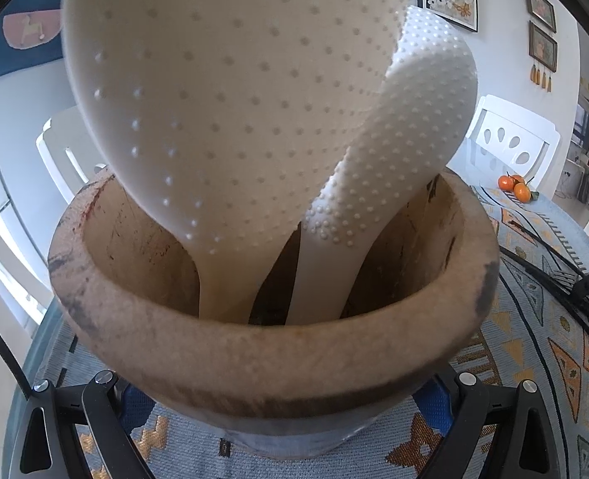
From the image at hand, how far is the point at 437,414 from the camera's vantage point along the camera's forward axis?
0.202 ft

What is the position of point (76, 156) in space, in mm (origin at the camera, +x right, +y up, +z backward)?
(-353, 142, -291)

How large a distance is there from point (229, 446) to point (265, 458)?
0.020m

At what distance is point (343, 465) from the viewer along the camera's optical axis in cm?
8.6

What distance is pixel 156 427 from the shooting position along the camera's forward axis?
9.6 cm

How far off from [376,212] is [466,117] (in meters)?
0.036

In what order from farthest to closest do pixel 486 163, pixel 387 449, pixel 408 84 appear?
1. pixel 486 163
2. pixel 387 449
3. pixel 408 84

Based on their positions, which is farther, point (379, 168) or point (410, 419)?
point (410, 419)

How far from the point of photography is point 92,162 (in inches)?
13.06

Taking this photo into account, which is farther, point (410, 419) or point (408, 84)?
point (410, 419)

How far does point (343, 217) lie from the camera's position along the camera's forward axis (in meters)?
0.063

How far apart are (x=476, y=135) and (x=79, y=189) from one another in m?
1.060

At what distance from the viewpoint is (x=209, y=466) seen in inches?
3.30

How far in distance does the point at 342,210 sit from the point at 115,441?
0.082 meters

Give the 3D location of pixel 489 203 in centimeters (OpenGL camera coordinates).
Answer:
(28.8, 5.7, -29.8)

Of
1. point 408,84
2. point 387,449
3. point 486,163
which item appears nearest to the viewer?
point 408,84

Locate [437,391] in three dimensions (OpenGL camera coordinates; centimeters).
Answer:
(4.9, -5.0, -6.5)

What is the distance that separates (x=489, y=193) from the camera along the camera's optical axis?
327 millimetres

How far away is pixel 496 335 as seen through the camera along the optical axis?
13.5 centimetres

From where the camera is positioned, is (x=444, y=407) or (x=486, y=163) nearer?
(x=444, y=407)

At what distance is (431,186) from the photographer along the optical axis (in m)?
0.059

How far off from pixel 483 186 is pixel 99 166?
0.673m
